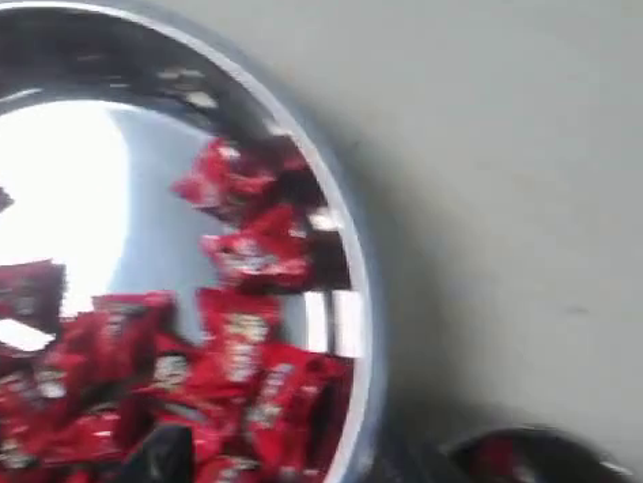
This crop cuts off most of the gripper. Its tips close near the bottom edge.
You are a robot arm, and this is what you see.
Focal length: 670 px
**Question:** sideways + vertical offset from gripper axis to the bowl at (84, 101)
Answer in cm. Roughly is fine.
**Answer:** 8 cm left, then 5 cm up

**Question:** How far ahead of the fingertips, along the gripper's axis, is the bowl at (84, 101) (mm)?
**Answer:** 180 mm

